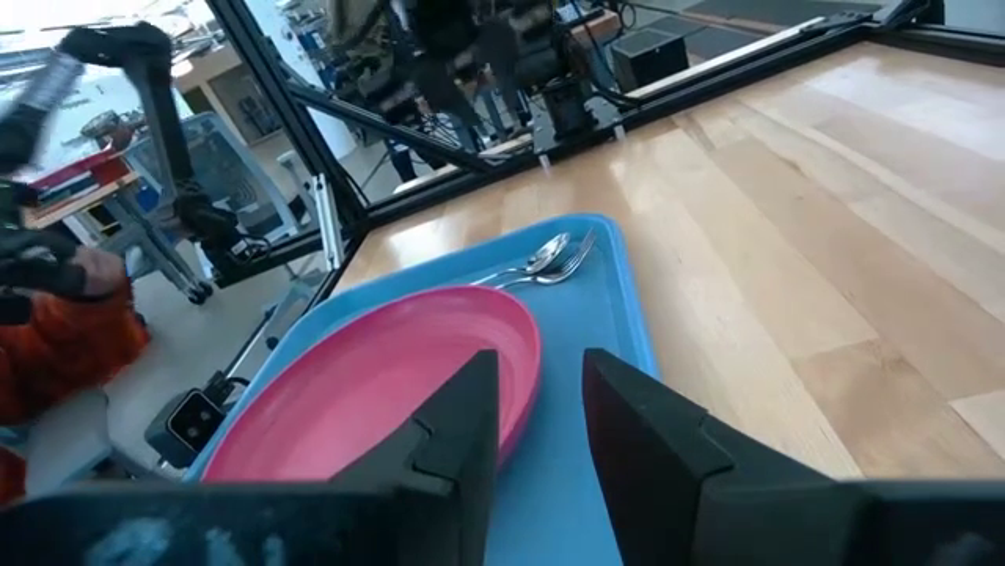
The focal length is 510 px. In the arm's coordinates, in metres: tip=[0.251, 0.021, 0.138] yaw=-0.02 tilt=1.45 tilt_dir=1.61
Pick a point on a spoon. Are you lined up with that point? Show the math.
Spoon: at (545, 253)
Going straight down, the gripper lands: below the picture
Error right in the picture ~ -0.027 m
Error up in the picture ~ 0.349 m
Picture right, in the arm's axes = (cos(yaw), sin(yaw)) = (cos(-0.02), sin(-0.02)) = (1.000, -0.020)
Picture up, in the arm's axes = (-sin(yaw), cos(yaw)) = (0.020, 1.000)
Move = error right * picture right + error up * picture up = -0.027 * (1.000, -0.020) + 0.349 * (0.020, 1.000) = (-0.020, 0.350) m
Goal = tip + move = (0.251, 0.021) + (-0.020, 0.350) = (0.231, 0.371) m
Distance to move = sqrt((-0.020)**2 + 0.350**2) = 0.351 m
Lined up (within 0.02 m)? 0.351 >= 0.02, so no
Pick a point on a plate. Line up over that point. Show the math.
Plate: at (361, 379)
Going straight down, the gripper lands: below the picture
Error right in the picture ~ -0.197 m
Error up in the picture ~ 0.245 m
Picture right, in the arm's axes = (cos(yaw), sin(yaw)) = (cos(-0.02), sin(-0.02)) = (1.000, -0.020)
Picture up, in the arm's axes = (-sin(yaw), cos(yaw)) = (0.020, 1.000)
Move = error right * picture right + error up * picture up = -0.197 * (1.000, -0.020) + 0.245 * (0.020, 1.000) = (-0.192, 0.249) m
Goal = tip + move = (0.251, 0.021) + (-0.192, 0.249) = (0.059, 0.270) m
Distance to move = sqrt((-0.192)**2 + 0.249**2) = 0.314 m
Lined up to begin with (within 0.02 m)? 0.314 >= 0.02, so no
